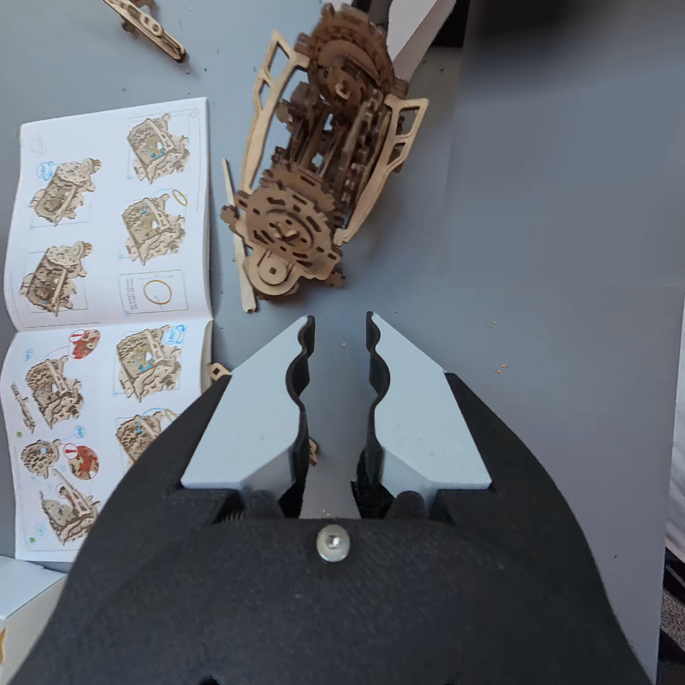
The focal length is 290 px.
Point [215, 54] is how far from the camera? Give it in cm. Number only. 19.7
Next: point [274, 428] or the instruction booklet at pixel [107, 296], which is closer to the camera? point [274, 428]
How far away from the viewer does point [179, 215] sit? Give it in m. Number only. 0.188
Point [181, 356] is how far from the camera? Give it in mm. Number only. 174
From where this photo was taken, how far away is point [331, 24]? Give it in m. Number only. 0.114
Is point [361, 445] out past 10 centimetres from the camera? Yep.
